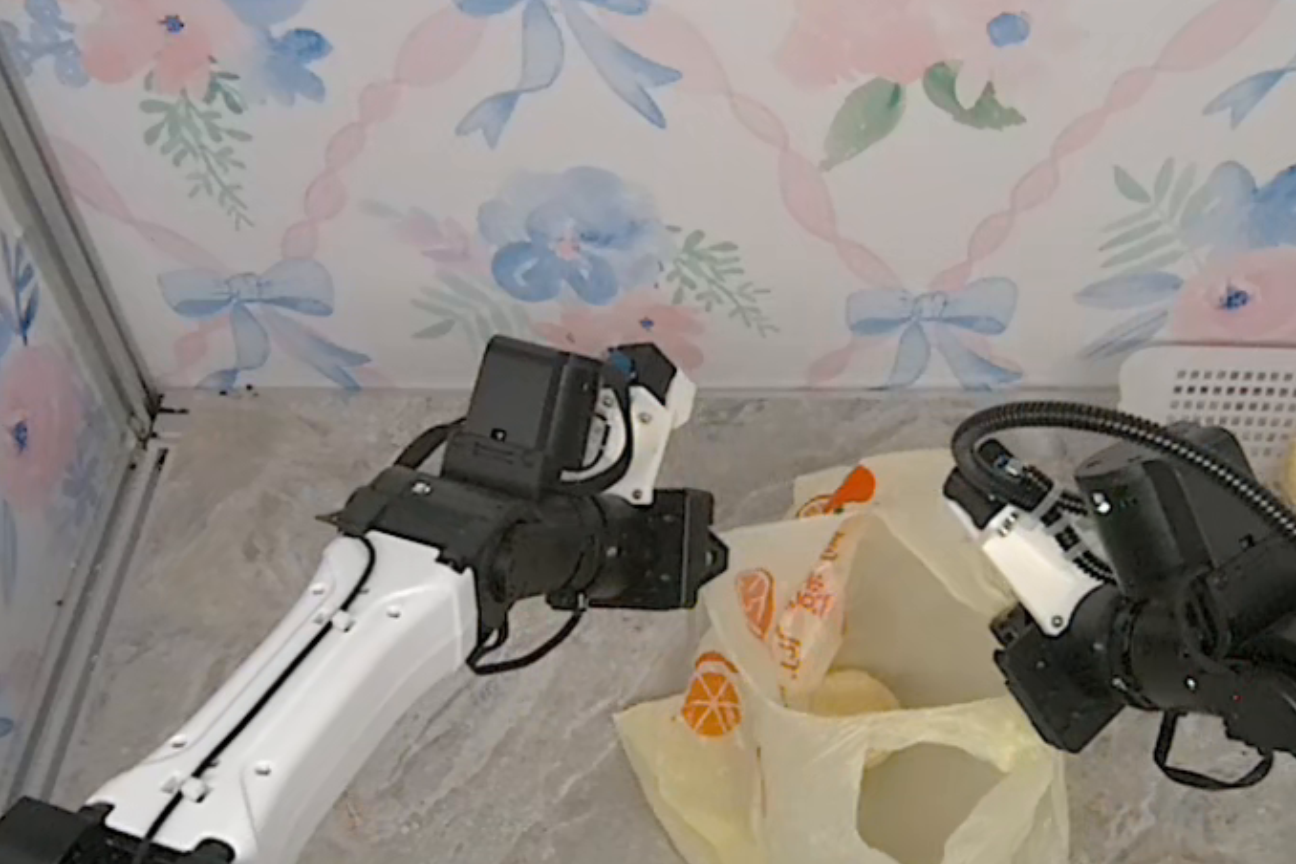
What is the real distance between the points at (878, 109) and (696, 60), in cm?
14.1
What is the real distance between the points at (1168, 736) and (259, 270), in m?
0.841
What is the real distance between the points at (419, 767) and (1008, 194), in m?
0.628
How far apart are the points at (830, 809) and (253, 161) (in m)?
0.683
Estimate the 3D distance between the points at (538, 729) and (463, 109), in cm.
46.2
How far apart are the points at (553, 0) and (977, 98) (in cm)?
31.7
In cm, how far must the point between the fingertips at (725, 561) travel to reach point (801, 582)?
7.1
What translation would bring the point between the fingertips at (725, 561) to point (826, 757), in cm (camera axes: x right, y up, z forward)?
5.6, -10.7, -9.2
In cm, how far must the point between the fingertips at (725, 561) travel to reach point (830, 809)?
17.2
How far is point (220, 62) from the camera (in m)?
1.026
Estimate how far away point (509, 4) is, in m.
0.998
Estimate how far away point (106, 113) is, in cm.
105.2
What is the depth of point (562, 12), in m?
1.004
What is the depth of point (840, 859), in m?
0.785
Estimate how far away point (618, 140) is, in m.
1.079
